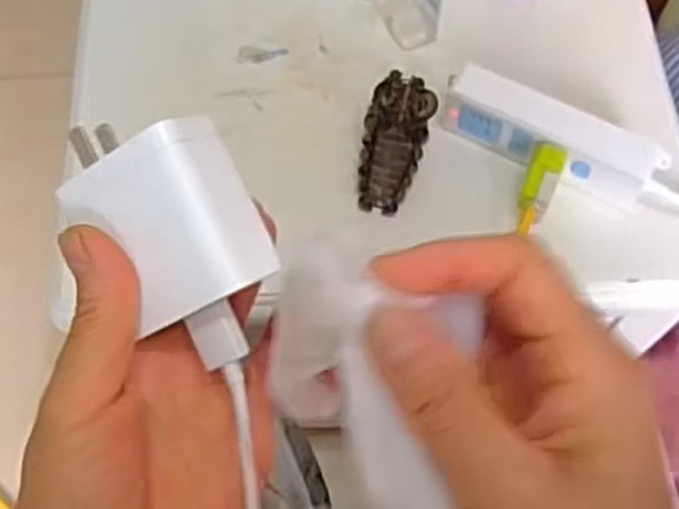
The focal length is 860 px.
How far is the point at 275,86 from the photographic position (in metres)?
0.675

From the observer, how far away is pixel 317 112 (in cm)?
66.4

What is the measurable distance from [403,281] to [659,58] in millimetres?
550

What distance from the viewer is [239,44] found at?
690 mm

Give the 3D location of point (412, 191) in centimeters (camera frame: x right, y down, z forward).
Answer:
(5.4, -4.7, 64.2)

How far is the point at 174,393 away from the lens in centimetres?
28.3

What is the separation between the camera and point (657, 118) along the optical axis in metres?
0.674

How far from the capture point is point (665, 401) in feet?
2.381

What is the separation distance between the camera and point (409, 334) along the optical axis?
24.3 centimetres

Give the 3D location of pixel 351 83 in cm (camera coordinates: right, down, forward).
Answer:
(0.9, -13.6, 67.7)

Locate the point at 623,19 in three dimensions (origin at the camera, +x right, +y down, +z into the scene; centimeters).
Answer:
(23.5, -19.6, 71.6)

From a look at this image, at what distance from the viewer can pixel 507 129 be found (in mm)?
627

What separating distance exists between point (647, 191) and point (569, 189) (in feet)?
0.173

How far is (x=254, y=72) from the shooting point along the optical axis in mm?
679

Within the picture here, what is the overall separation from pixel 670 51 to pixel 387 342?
0.582 meters
